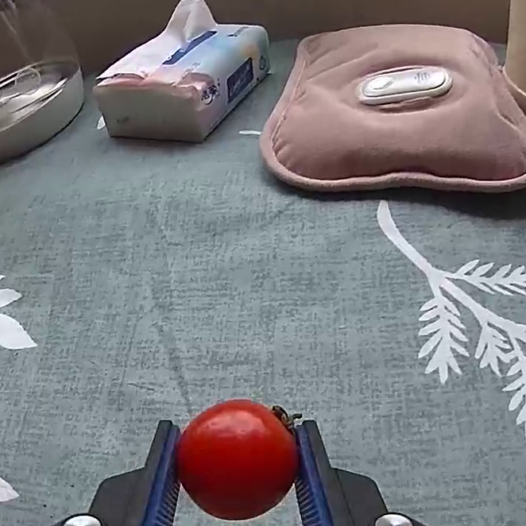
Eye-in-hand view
From the camera's point of view, does the tissue pack need to move closer or farther to get to the red tomato seen at (236,454)? Closer.
In this photo, which way must the tissue pack travel vertically to reach the red tomato seen at (236,454): up or down? Down.
For horizontal centring in the photo, must the tissue pack travel left or right? Right.
